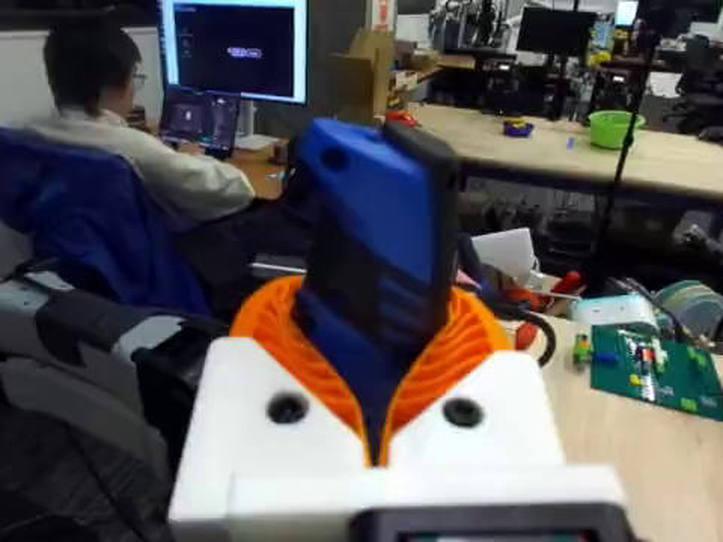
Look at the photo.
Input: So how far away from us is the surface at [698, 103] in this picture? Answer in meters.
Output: 5.60
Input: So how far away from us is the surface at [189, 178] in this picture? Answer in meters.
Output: 1.34
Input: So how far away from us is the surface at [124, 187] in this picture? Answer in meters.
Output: 1.27
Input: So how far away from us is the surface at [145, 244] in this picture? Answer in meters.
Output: 1.32
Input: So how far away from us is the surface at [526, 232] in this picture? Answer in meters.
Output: 1.11
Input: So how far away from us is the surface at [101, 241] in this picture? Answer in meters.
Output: 1.31
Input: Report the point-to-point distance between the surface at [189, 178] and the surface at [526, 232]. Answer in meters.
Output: 0.80
